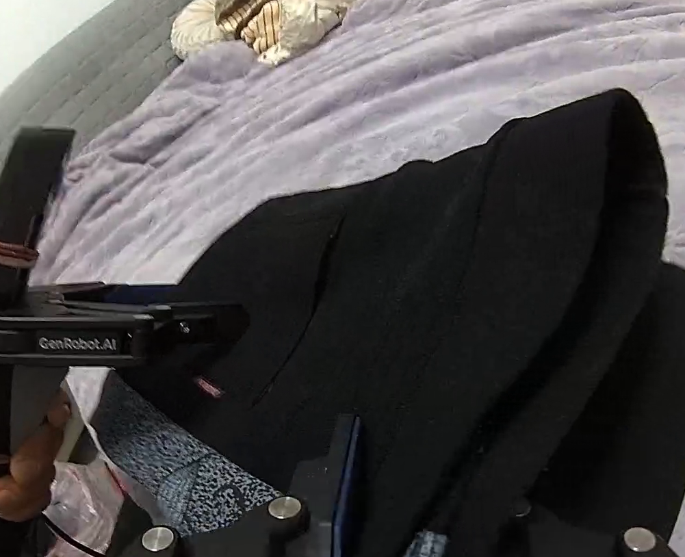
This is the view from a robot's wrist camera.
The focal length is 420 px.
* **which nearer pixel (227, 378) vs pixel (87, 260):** pixel (227, 378)
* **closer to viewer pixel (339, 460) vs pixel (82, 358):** pixel (339, 460)
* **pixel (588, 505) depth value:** 0.101m
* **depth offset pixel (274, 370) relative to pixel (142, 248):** -0.336m
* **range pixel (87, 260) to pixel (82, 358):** 0.590m
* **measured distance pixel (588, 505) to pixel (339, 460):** 0.082m
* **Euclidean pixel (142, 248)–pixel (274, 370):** 0.421m
